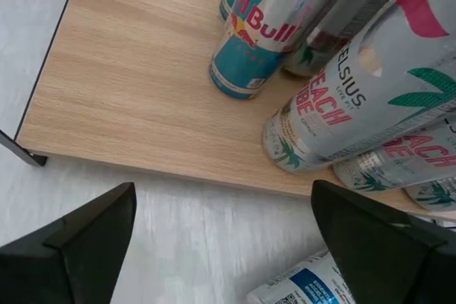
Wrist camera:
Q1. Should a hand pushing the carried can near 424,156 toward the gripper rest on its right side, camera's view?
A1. Yes.

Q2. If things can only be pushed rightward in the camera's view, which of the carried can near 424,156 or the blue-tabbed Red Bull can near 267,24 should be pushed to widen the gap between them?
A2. The carried can.

